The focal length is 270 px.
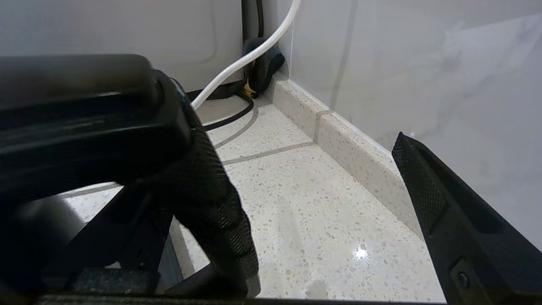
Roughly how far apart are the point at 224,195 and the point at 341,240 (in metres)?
0.189

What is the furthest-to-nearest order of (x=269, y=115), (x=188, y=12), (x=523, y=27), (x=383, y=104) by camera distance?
1. (x=269, y=115)
2. (x=188, y=12)
3. (x=383, y=104)
4. (x=523, y=27)

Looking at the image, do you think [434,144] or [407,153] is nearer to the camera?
[407,153]

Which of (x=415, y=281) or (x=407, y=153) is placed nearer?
(x=407, y=153)

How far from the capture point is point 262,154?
33.2 centimetres

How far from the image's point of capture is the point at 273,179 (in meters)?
0.301

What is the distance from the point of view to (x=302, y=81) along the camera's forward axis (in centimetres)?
36.3

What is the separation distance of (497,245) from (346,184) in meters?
0.229

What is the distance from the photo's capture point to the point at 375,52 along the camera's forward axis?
0.819 feet

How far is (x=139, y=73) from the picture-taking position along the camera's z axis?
0.210 feet

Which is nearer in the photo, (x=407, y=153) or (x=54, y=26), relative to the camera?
(x=407, y=153)

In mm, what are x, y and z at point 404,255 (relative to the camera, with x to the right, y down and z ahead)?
(114, 86, 234)

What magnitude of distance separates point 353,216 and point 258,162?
122mm

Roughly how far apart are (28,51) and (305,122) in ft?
0.994

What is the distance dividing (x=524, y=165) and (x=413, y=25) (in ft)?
0.417

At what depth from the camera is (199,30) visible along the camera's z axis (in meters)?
0.327

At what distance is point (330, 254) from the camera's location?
234mm

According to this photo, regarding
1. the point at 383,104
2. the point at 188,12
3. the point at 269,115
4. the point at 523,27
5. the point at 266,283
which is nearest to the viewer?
the point at 523,27

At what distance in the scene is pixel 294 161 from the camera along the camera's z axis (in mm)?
324

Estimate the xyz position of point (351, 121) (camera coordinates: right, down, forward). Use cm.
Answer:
(8.8, -3.7, 30.5)

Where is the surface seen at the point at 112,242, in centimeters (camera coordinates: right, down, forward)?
(-4.1, 2.2, 7.0)

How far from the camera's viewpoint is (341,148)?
31.0 centimetres

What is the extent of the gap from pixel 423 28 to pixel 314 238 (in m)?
0.193
